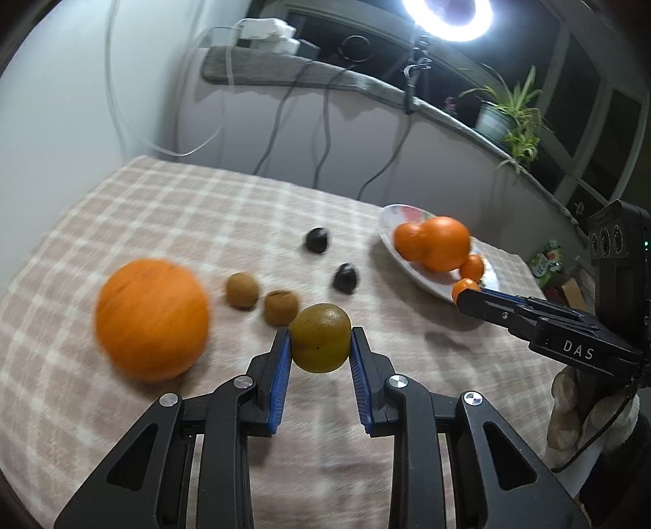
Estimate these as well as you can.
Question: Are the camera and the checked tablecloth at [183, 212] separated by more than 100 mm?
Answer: Yes

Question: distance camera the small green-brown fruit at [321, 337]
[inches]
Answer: 4.2 in

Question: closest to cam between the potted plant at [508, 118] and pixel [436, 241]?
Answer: Pixel [436, 241]

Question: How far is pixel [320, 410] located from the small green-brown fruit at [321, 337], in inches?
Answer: 2.6 in

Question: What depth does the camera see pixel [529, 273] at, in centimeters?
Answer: 41.4 cm

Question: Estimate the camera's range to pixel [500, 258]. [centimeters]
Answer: 41.4 cm

